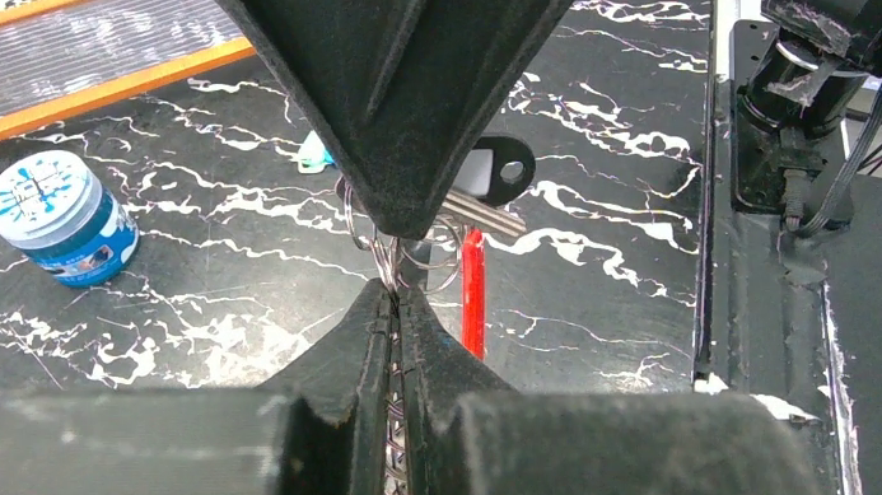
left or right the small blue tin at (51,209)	left
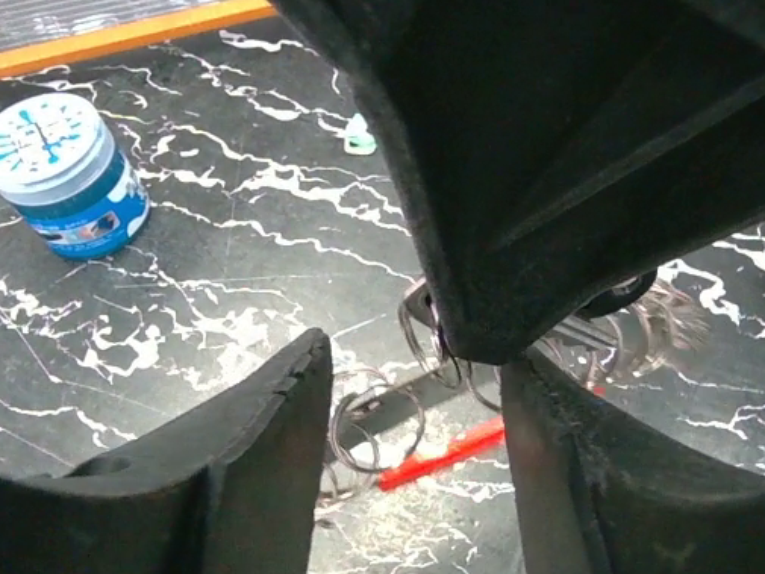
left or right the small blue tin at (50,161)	left
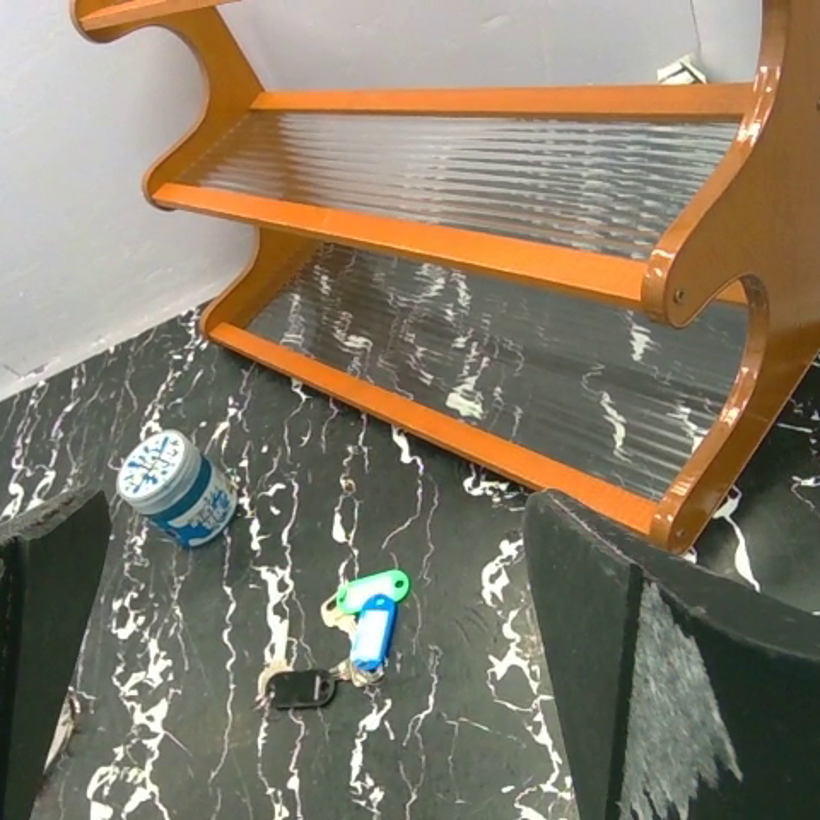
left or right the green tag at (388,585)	right
